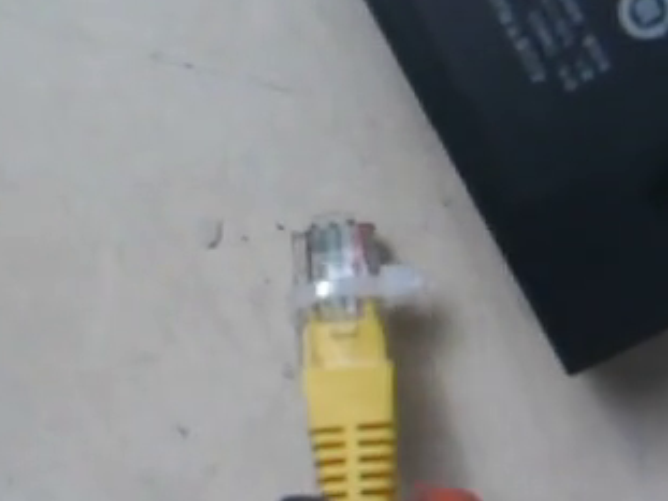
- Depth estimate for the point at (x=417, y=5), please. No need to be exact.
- Approx. 12 cm
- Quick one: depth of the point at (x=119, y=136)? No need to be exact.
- Approx. 15 cm
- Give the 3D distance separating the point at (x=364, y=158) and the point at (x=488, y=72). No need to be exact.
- Approx. 3 cm
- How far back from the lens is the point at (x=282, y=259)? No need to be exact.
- Approx. 15 cm
